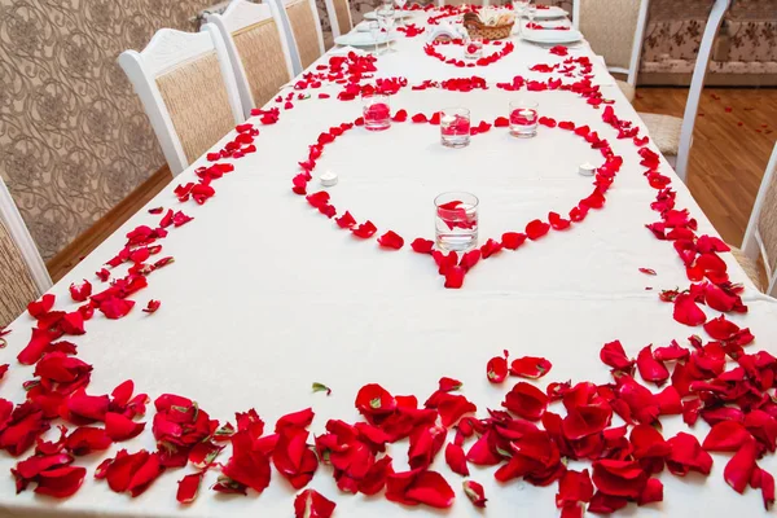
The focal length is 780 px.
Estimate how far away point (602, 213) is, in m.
1.560
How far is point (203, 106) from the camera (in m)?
2.191
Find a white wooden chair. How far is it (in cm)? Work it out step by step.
Pixel: (185, 91)
Endpoints: (171, 29), (200, 156)
Span in pixels = sqrt((200 - 171)^2 + (156 - 29)^2) = 130 px
Actual span ≈ 35.3 cm
Distance from the camera = focal length * actual span / span in pixels = 780 * 35.3 / 130 = 211.8 cm
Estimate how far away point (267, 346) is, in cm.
128.9
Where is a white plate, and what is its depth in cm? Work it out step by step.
Pixel: (363, 39)
Endpoints: (334, 40), (395, 38)
Span in pixels = sqrt((395 - 334)^2 + (40 - 38)^2) = 61 px
Actual span ≈ 22.7 cm
Distance from the camera = focal length * actual span / span in pixels = 780 * 22.7 / 61 = 290.3 cm
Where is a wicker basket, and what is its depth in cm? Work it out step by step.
Pixel: (486, 29)
Endpoints: (464, 23), (512, 33)
Span in pixels = sqrt((512 - 464)^2 + (33 - 23)^2) = 49 px
Actual span ≈ 17.9 cm
Distance from the camera = focal length * actual span / span in pixels = 780 * 17.9 / 49 = 284.9 cm
